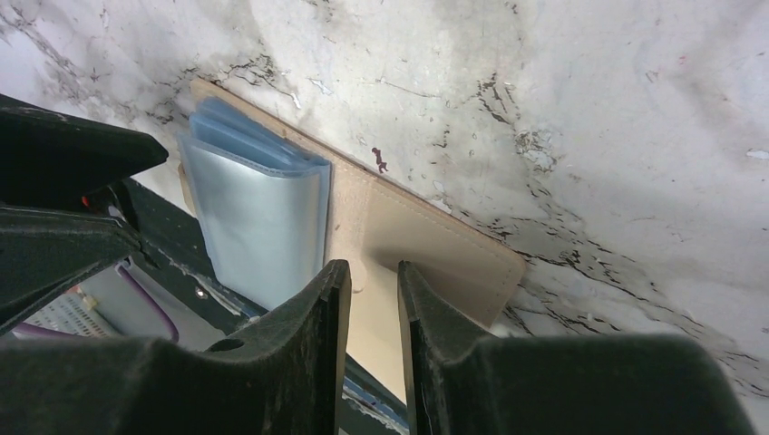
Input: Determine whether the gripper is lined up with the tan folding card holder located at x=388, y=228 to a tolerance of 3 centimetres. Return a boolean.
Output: true
